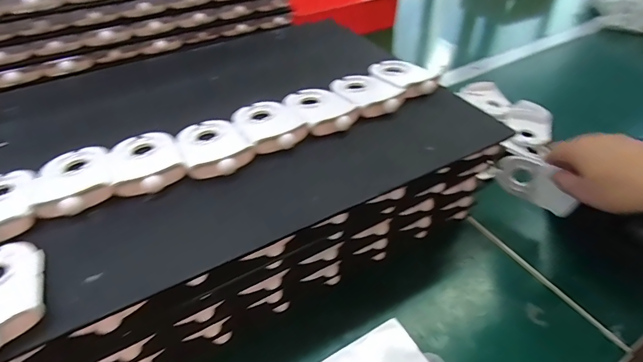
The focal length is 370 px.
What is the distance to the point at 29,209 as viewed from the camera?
286 mm

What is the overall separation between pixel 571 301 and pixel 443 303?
0.13 metres

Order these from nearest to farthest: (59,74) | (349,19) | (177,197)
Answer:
(177,197) → (59,74) → (349,19)

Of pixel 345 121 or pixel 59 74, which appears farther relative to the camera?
pixel 59 74

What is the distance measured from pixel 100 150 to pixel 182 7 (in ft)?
0.88

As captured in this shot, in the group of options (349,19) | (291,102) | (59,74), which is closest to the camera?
(291,102)

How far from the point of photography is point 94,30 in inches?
19.10

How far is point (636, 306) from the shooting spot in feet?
1.28

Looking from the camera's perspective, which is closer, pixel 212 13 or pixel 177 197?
pixel 177 197

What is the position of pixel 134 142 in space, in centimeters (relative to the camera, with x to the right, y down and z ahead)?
(-17.9, -3.6, 35.8)

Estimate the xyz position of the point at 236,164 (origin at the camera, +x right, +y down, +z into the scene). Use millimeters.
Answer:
(-73, -14, 322)

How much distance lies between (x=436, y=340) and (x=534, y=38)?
231.7 centimetres

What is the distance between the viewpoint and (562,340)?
14.08 inches

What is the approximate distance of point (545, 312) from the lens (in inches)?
14.85

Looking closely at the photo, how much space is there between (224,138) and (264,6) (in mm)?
322

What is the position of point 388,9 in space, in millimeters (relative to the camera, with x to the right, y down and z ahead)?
(169, -432, 944)

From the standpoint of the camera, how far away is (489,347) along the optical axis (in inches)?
13.90

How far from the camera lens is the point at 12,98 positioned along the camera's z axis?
1.439 feet

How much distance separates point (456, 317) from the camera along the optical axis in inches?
14.65

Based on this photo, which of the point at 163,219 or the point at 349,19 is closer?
the point at 163,219

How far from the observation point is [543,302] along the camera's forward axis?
38.6 centimetres

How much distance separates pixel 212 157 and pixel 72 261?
0.13m

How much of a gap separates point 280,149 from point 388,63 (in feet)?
0.73
